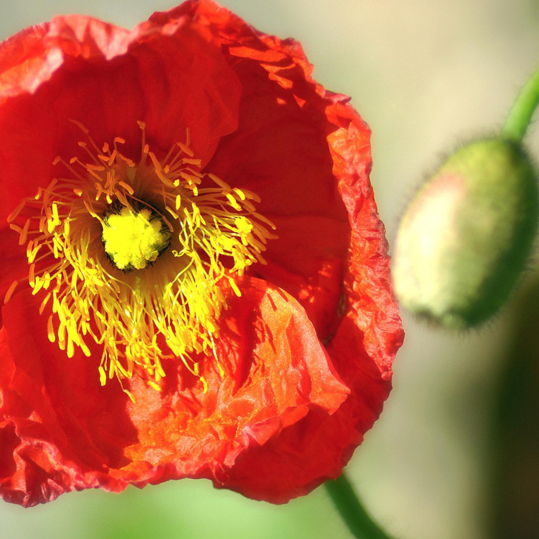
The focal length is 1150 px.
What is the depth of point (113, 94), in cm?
15.9
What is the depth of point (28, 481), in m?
0.16
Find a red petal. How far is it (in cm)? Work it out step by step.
Location: (347, 347)
Opposite edges: (303, 493), (369, 129)
Size in the image = sqrt((369 - 303)^2 + (493 - 129)^2) = 370 px
Physical size ≈ 5.1 cm
Distance from the camera = focal length * physical size / size in the image = 1150 * 5.1 / 370 = 15.9 cm
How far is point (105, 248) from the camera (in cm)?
18.2
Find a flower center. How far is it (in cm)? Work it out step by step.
Location: (139, 255)
Opposite edges: (8, 291), (269, 222)
Size in the image = sqrt((269 - 8)^2 + (291 - 222)^2) = 270 px
Physical size ≈ 4.1 cm
Distance from the camera = focal length * physical size / size in the image = 1150 * 4.1 / 270 = 17.5 cm
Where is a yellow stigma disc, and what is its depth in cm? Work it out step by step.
Location: (134, 237)
Opposite edges: (103, 233), (168, 242)
Size in the image = sqrt((168 - 103)^2 + (242 - 233)^2) = 66 px
Physical size ≈ 1.0 cm
Distance from the camera = focal length * physical size / size in the image = 1150 * 1.0 / 66 = 17.4 cm
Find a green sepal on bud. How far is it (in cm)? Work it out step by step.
Location: (467, 236)
Opposite edges: (430, 318), (511, 140)
Size in the image = sqrt((511 - 430)^2 + (318 - 140)^2) = 196 px
Physical size ≈ 2.6 cm
Distance from the camera = focal length * physical size / size in the image = 1150 * 2.6 / 196 = 15.3 cm
